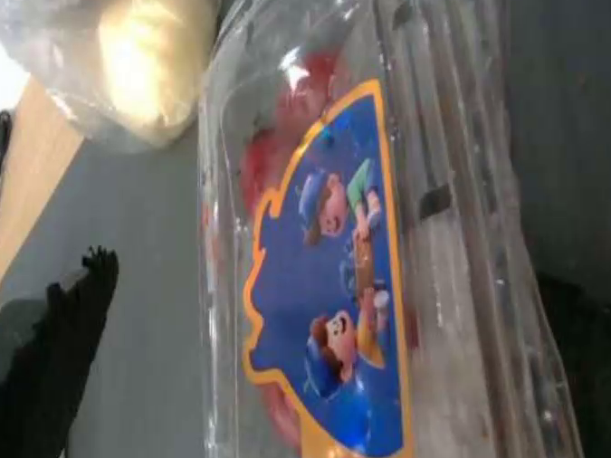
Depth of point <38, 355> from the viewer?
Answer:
7.8 centimetres
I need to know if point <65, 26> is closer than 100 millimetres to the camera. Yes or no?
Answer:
no
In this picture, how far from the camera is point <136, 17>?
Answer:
22.7 centimetres
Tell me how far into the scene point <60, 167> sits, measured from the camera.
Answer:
43.5 centimetres
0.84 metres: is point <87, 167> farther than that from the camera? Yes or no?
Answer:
no
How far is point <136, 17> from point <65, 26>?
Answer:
3.6 centimetres
